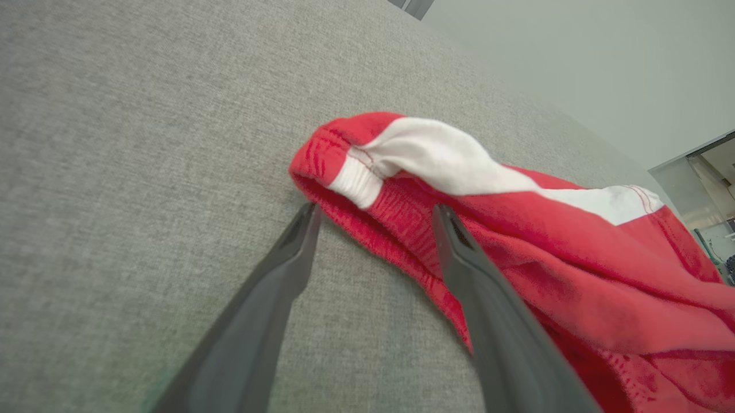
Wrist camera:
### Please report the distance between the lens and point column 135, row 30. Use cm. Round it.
12cm.

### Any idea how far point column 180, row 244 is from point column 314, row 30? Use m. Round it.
0.15m.

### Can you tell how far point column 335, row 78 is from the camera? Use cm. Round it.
16cm.

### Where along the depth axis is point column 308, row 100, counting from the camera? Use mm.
143mm.

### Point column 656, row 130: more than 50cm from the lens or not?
Yep.

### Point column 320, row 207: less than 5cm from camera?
Nope.

